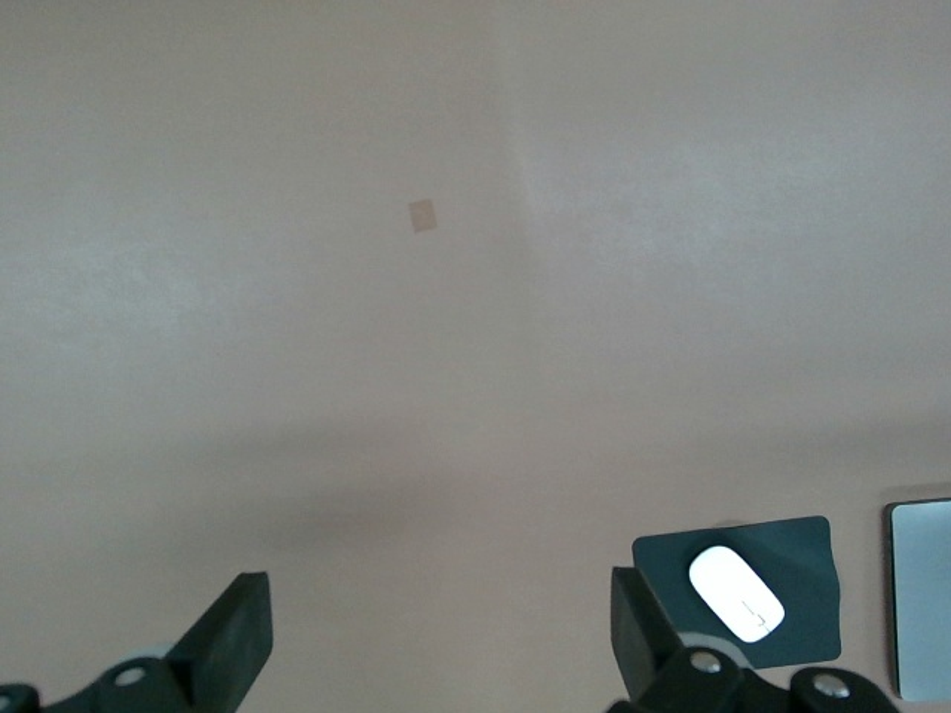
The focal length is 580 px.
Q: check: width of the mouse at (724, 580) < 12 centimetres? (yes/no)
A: Yes
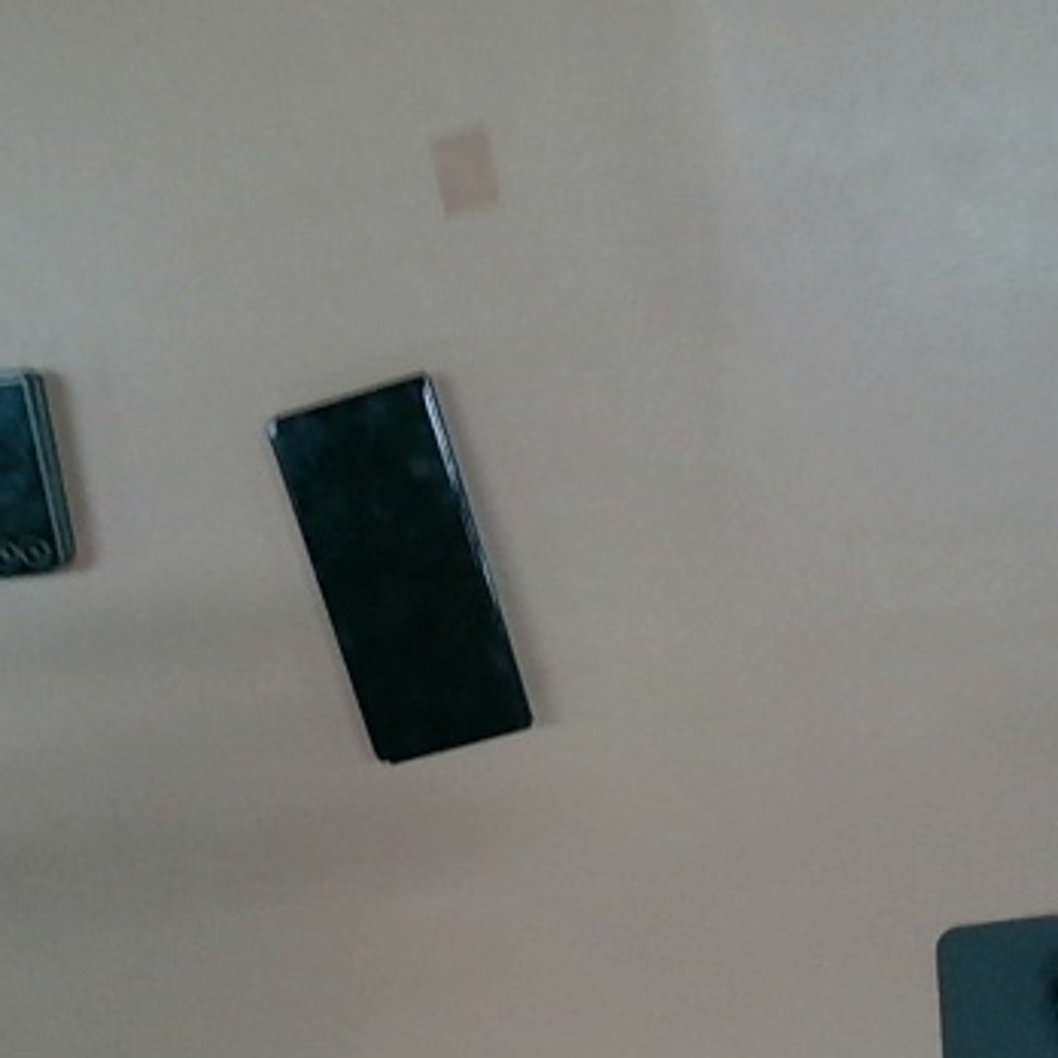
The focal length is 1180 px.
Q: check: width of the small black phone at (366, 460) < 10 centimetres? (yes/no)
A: Yes
